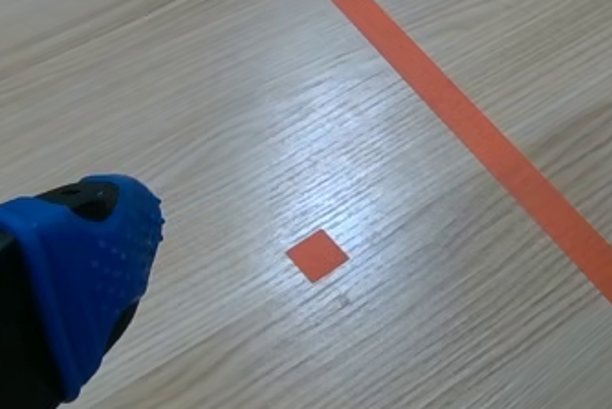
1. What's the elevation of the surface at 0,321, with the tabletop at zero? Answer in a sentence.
It's 21 centimetres up.
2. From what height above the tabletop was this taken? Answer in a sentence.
The camera is at 29 centimetres.
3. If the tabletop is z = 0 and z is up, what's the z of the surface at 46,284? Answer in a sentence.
It's 20 centimetres up.
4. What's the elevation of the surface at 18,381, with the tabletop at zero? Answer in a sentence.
Its height is 20 centimetres.
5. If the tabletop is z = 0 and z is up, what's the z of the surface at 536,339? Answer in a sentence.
It's 0 centimetres up.
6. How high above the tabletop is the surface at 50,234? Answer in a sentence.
It's 21 centimetres up.
